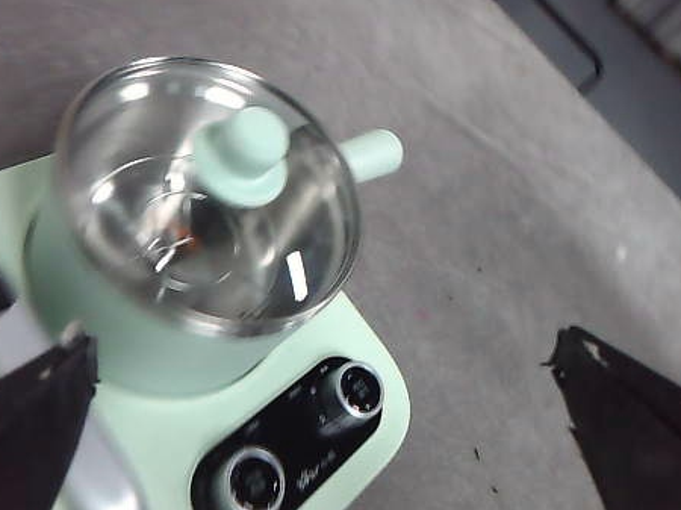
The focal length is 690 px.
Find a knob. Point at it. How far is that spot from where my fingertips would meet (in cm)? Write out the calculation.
Where the fingertips would meet: pixel (333, 351), depth: about 12.3 cm
Knob: pixel (351, 389), depth: about 39.3 cm
Ahead = object depth - fingertip depth = 39.3 - 12.3 = 27.0 cm
Right of the fingertips: about 1.3 cm
Down from the fingertips: about 8.7 cm
Distance = sqrt(ahead^2 + right^2 + down^2) = sqrt(27.0^2 + 1.3^2 + 8.7^2) = 28.4 cm
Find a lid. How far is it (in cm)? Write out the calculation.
Pixel: (211, 194)
Edges: (94, 83), (319, 307)
Apparent span = sqrt((319 - 94)^2 + (307 - 83)^2) = 317 px
Real span: about 15.2 cm
Depth = focal length * real span / apparent span = 690 * 15.2 / 317 = 33.1 cm
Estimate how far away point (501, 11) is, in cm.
91.2
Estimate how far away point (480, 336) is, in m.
0.566
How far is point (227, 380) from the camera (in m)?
0.366
